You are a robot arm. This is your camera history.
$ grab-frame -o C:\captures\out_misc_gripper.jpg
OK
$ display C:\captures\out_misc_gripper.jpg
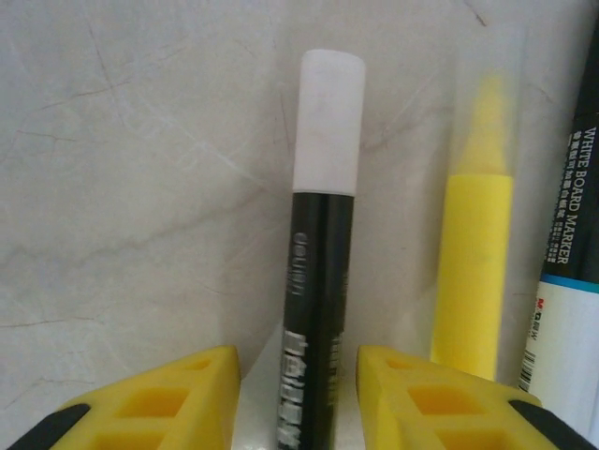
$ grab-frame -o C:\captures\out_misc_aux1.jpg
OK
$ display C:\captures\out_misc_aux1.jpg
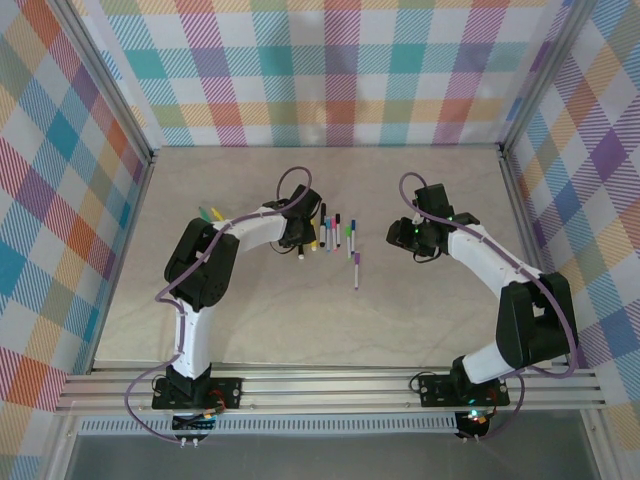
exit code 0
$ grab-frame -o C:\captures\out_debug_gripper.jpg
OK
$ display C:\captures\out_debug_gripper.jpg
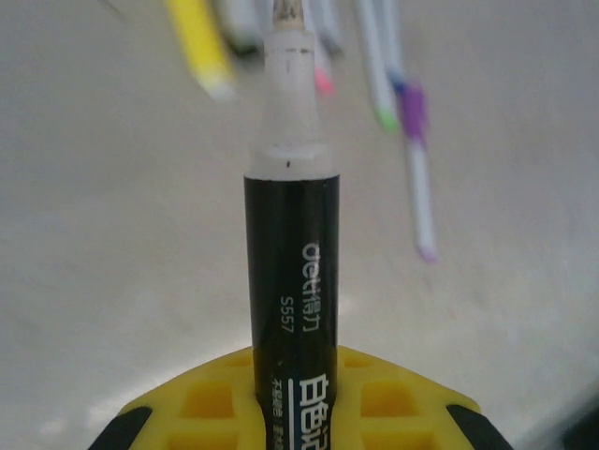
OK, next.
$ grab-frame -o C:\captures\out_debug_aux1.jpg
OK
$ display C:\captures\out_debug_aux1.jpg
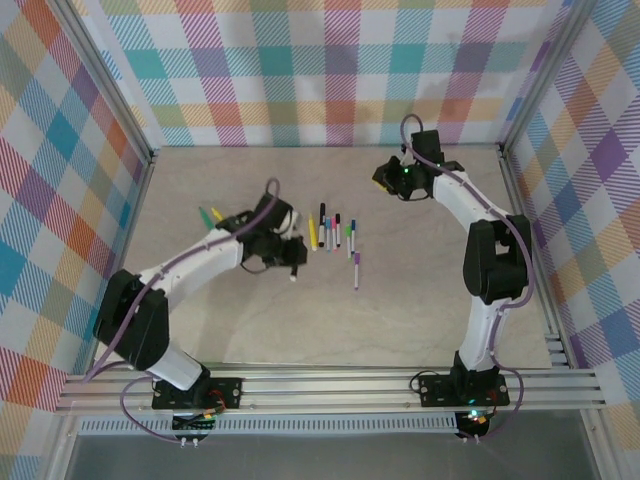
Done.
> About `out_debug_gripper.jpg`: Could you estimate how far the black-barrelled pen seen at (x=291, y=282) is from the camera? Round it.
2 in.
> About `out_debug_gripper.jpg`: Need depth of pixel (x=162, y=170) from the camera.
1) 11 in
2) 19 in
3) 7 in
3)
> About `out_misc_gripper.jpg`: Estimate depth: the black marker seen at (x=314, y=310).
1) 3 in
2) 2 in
1)
